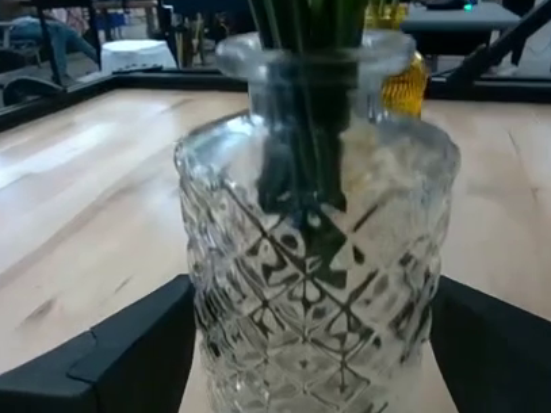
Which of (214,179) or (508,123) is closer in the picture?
(214,179)

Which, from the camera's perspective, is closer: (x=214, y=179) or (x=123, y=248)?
(x=214, y=179)

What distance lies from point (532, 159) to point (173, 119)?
379 millimetres

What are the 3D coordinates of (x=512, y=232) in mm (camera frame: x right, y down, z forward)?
(149, 16, 274)

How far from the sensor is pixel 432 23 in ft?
2.72

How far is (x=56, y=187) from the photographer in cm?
35.8

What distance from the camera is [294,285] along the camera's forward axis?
0.264ft

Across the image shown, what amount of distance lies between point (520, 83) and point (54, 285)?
57.4 centimetres

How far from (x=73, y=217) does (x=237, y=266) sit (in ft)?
0.87

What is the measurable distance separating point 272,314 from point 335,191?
0.03 m

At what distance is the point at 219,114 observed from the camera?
0.54m

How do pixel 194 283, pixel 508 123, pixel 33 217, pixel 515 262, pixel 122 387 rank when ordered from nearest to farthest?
pixel 122 387, pixel 194 283, pixel 515 262, pixel 33 217, pixel 508 123

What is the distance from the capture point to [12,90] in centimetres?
57.6

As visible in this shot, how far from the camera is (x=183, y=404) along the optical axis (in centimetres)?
16.8

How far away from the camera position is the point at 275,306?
8.3cm

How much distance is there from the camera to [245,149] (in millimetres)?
80

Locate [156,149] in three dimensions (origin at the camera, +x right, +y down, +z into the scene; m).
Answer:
(-0.117, -0.056, 0.432)

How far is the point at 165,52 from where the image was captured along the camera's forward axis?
3171mm

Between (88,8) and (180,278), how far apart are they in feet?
15.95

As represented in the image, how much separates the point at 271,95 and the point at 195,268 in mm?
41

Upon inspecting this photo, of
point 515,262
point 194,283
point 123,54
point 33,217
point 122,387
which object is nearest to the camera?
point 122,387

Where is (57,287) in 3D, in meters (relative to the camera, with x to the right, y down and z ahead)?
(-0.119, 0.044, 0.237)

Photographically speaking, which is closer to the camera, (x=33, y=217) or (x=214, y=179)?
(x=214, y=179)
